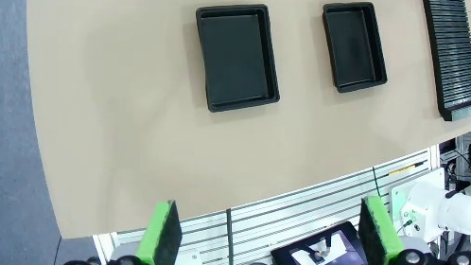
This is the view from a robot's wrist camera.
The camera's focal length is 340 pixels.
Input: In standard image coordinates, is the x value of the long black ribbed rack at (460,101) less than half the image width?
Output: no
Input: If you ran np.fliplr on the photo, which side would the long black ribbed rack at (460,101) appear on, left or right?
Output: left
